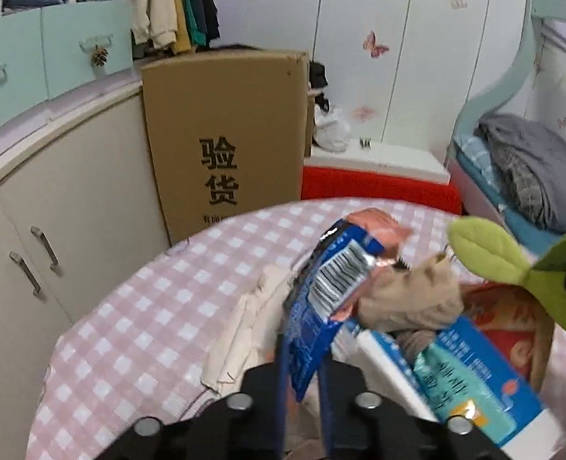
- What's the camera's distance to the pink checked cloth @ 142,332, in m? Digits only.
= 0.188
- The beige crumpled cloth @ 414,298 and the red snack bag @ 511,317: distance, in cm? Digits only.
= 7.3
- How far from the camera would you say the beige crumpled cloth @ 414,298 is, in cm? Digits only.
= 14.2
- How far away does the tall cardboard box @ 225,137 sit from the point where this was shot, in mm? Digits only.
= 776
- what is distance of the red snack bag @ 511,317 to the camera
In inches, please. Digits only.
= 5.4
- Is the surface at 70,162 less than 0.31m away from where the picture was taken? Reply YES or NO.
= NO
